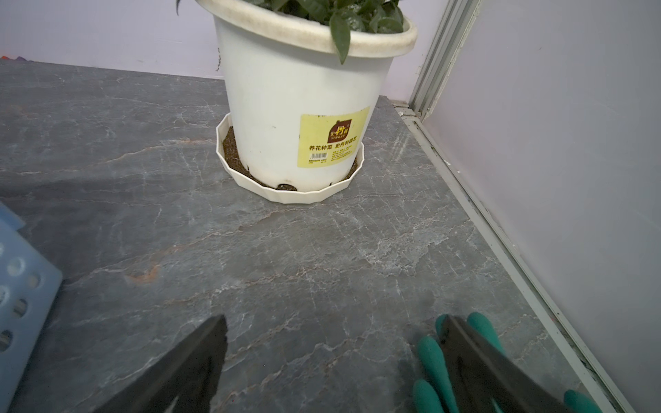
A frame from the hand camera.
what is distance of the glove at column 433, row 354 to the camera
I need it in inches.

5.9in

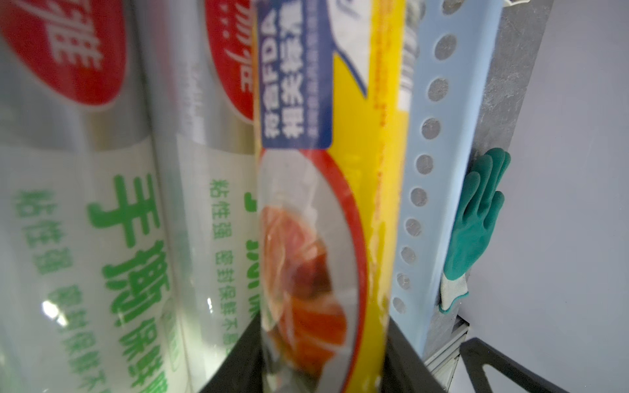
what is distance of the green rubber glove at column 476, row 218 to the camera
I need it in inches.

11.1in

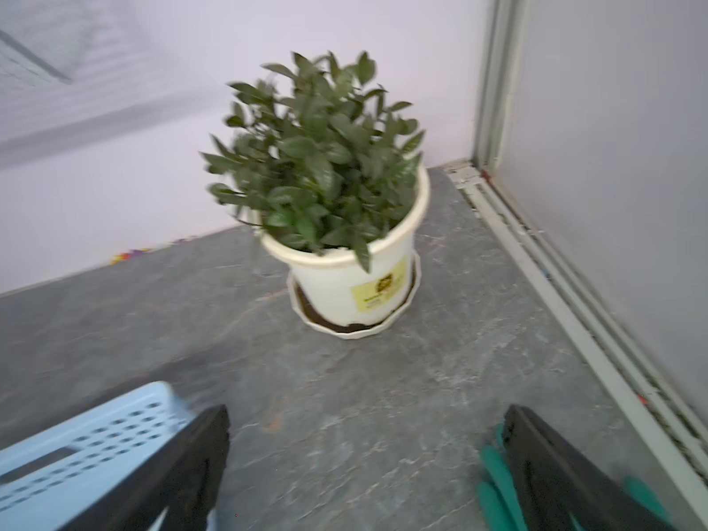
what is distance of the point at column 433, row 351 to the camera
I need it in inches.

12.5in

